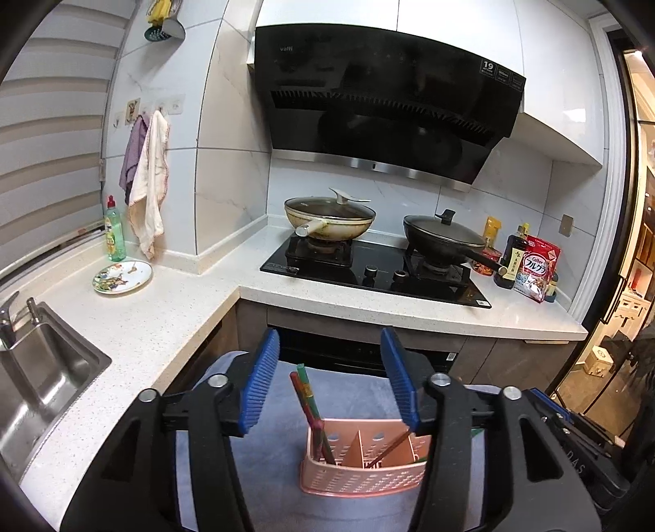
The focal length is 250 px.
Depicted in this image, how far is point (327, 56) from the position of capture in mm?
569

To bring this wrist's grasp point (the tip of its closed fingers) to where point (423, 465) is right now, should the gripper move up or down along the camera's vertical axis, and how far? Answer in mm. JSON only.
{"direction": "down", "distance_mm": 184}

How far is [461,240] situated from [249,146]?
0.804 meters

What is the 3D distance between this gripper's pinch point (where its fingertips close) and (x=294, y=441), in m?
0.323

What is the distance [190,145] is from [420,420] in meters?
0.703

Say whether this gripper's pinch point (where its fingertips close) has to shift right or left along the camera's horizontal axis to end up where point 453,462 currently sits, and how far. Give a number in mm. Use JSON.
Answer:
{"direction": "right", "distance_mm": 31}

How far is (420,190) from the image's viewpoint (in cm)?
104.7

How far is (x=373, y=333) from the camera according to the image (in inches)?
26.21

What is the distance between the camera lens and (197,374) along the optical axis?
1.491ft

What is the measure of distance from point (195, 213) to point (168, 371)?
419 mm

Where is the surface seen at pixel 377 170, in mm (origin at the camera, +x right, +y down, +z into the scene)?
(204, -400, 991)

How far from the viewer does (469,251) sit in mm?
669

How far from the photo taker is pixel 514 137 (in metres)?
0.841

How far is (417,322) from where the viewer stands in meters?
0.626

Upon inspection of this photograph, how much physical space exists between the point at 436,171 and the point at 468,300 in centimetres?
54.8

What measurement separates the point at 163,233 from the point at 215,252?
0.183 m

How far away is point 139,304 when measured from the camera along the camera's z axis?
0.479m

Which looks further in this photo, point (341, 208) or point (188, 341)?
point (341, 208)

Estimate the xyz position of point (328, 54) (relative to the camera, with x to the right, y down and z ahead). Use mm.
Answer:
(1, -639, 563)

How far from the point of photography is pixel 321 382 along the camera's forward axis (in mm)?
462

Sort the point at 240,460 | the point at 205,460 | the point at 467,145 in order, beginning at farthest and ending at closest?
the point at 467,145 > the point at 240,460 > the point at 205,460

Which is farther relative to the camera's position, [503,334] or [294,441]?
[503,334]

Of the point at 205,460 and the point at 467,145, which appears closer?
the point at 205,460

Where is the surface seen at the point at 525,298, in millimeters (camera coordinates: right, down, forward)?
(811, 133, 801)

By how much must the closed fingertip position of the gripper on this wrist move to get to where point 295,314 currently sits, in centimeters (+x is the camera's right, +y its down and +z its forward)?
(-9.0, 9.8, 54.1)

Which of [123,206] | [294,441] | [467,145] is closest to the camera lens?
[294,441]

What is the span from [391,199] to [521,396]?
43.34 inches
